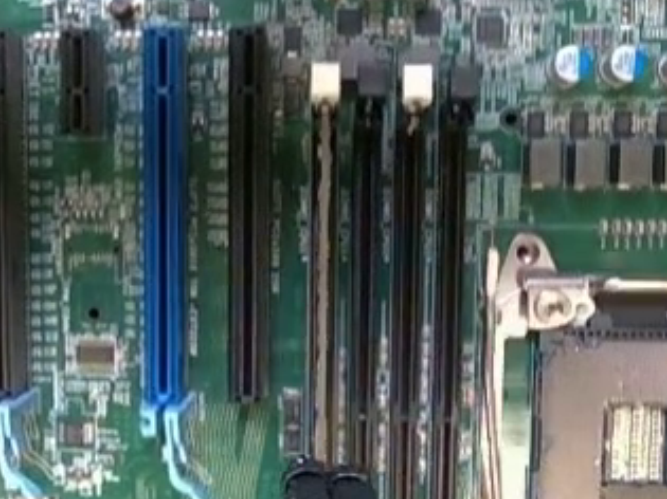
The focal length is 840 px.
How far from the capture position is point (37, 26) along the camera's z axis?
200mm

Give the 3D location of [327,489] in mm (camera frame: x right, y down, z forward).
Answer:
(-1, 41, 142)

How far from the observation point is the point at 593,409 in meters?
0.211

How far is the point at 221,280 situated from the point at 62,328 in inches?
1.68

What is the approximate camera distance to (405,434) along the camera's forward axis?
8.24 inches

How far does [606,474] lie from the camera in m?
0.212

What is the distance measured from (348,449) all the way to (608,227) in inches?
3.29

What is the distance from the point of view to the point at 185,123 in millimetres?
200

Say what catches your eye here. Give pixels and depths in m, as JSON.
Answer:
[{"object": "open processor socket", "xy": [636, 436], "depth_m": 0.212}]

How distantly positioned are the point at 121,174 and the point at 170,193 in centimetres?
1.6

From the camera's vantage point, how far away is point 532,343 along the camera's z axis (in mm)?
209

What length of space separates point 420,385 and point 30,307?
100mm

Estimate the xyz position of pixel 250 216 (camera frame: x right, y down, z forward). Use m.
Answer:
(-0.020, -0.008, 0.203)

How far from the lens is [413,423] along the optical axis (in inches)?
8.24

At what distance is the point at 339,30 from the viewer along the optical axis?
0.203 m
